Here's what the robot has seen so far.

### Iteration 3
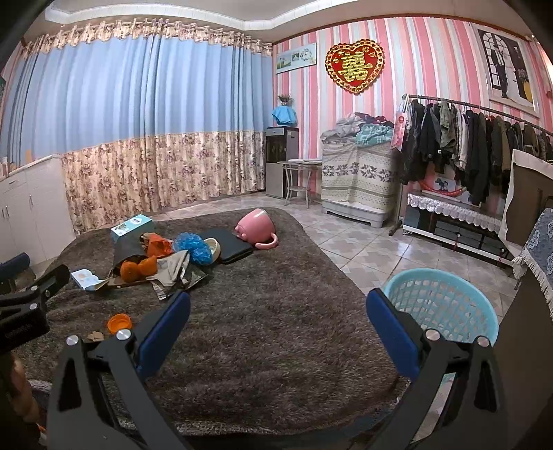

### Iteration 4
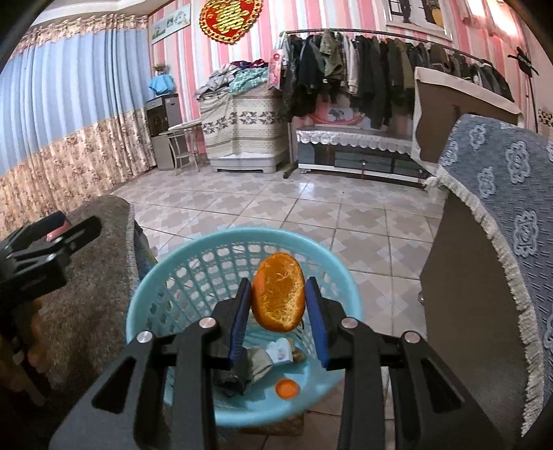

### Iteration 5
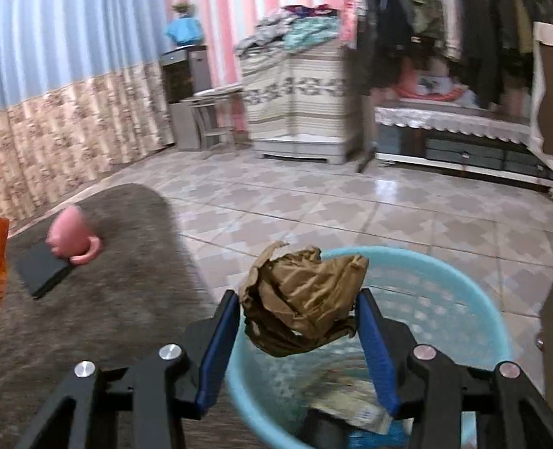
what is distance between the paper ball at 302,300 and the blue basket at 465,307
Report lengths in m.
0.25 m.
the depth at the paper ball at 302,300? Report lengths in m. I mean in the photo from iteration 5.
0.11 m.
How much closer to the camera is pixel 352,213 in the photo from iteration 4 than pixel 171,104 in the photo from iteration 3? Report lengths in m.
0.72 m.
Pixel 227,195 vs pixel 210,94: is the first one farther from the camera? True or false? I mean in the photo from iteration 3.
True.
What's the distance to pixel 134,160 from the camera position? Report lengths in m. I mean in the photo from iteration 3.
1.93 m.
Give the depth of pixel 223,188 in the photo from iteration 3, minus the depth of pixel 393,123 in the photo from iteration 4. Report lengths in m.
1.28 m.
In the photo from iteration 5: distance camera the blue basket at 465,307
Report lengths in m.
0.26 m.
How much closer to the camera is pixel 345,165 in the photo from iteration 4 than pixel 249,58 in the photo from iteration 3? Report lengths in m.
0.70 m.
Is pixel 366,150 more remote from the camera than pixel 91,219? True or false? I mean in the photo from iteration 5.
True.
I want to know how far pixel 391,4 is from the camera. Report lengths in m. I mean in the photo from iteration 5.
1.25 m.
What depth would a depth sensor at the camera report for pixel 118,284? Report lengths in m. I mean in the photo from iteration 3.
0.32 m.
